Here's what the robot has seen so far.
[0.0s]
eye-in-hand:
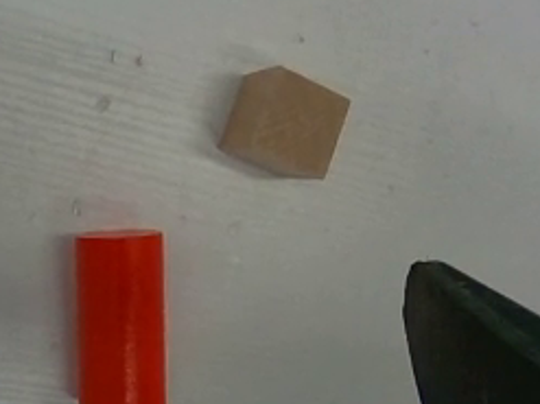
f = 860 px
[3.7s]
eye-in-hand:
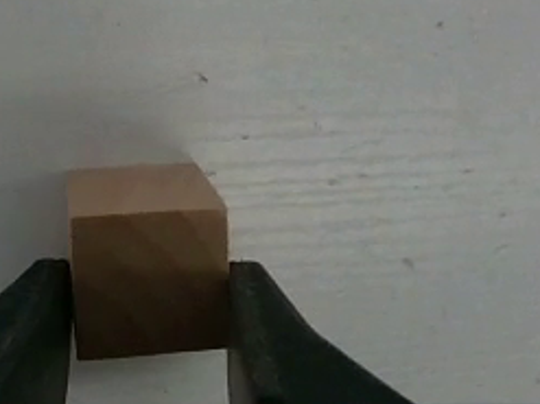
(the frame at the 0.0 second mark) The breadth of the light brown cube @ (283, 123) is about 1.3 inches.
